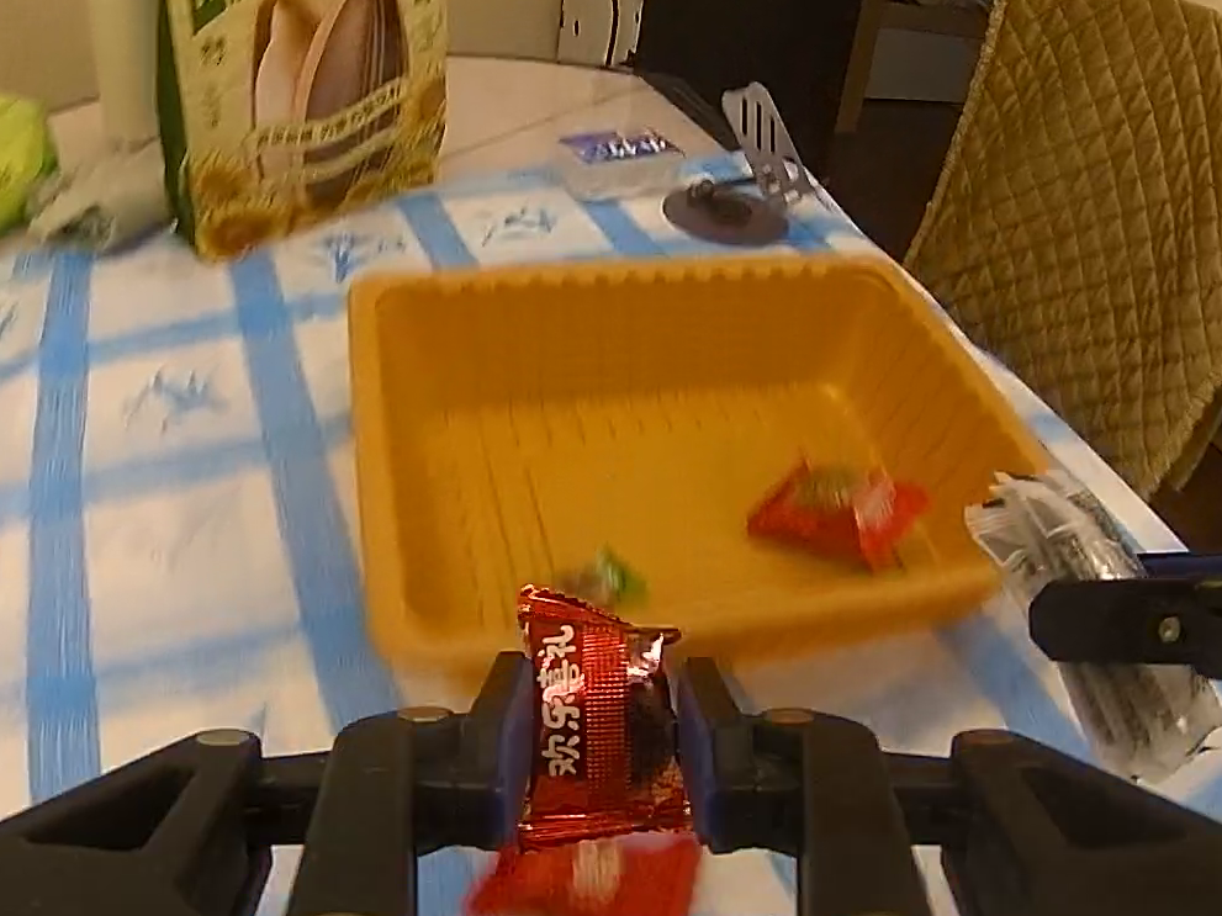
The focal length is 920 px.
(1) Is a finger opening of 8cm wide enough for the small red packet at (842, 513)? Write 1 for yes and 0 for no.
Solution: 1
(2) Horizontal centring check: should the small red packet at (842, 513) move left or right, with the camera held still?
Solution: Left.
